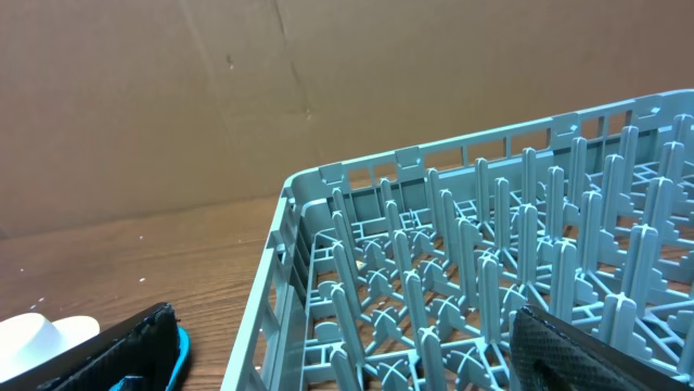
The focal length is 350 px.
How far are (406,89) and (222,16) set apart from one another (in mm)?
304

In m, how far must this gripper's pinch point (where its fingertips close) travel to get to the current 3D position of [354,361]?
0.195

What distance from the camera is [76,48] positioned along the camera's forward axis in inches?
22.91

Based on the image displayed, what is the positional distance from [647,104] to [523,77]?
0.169 m

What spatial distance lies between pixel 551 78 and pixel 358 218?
0.369 m

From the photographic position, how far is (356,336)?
0.259m

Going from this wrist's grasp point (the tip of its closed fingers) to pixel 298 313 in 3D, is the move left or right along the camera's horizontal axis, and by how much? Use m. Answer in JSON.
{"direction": "left", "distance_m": 0.040}

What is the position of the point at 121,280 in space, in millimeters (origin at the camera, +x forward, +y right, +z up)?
(509, -323, -126)

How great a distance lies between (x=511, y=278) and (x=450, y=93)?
1.075 ft

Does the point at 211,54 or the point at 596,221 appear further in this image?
the point at 211,54

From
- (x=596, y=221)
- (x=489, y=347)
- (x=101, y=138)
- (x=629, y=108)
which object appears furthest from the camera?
(x=101, y=138)

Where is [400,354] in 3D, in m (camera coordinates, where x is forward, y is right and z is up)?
(0.266, 0.043, -0.122)

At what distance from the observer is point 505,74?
21.06 inches

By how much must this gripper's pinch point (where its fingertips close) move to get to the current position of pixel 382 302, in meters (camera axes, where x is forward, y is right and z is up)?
(0.252, 0.038, -0.072)

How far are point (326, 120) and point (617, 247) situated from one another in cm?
42.9

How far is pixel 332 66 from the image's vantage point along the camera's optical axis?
55.4 centimetres

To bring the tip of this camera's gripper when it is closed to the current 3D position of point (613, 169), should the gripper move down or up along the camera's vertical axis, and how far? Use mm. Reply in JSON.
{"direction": "up", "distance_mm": 57}

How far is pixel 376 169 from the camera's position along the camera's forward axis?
46.6cm

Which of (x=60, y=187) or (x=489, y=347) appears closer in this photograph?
(x=489, y=347)

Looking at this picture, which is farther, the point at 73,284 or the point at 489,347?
the point at 73,284

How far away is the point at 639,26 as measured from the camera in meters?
0.492

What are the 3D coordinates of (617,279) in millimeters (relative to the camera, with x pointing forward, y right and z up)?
(291, 229, -71)

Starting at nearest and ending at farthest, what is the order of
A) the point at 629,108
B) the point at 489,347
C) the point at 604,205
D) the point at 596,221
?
the point at 489,347
the point at 596,221
the point at 604,205
the point at 629,108

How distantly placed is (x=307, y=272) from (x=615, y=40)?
0.542 meters

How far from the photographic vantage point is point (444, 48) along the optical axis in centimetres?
52.6

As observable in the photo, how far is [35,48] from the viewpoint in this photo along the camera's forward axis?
0.590 meters

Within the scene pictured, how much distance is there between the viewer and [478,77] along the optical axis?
0.541 m
